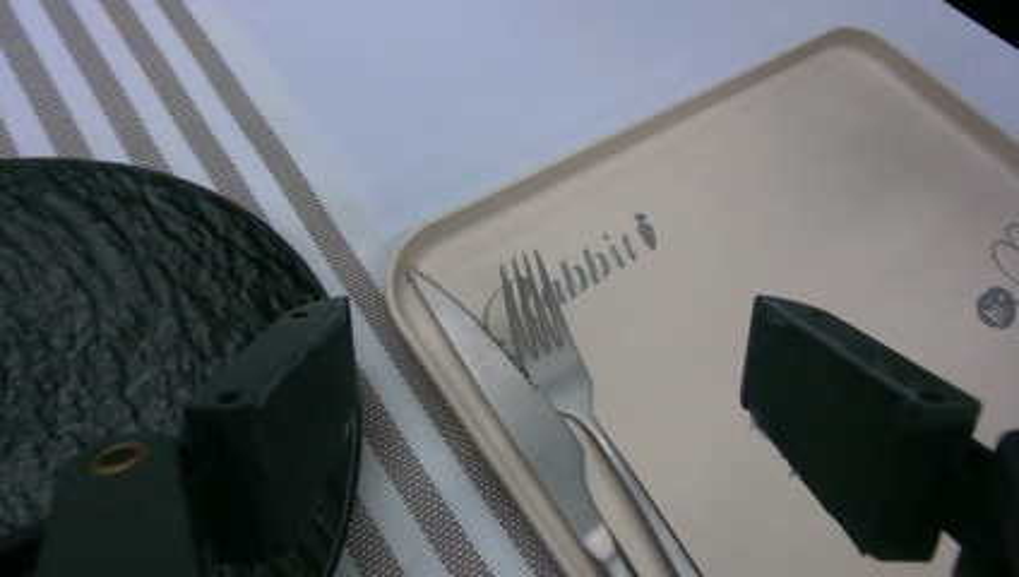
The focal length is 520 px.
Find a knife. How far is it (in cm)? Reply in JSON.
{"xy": [541, 438], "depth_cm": 19.1}
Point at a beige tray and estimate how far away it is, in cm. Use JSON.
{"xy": [818, 183], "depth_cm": 28.7}
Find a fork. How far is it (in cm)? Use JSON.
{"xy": [553, 364], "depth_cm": 20.8}
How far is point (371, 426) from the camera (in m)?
0.187
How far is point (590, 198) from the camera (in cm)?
25.1
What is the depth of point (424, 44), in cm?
28.7
